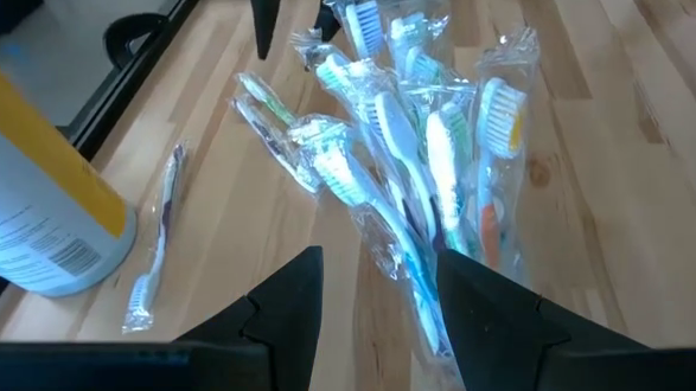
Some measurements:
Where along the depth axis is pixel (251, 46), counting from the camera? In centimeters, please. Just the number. 55.6
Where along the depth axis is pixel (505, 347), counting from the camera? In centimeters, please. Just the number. 6.9
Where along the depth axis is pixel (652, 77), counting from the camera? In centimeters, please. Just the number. 40.2
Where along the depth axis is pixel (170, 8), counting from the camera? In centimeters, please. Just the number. 61.9
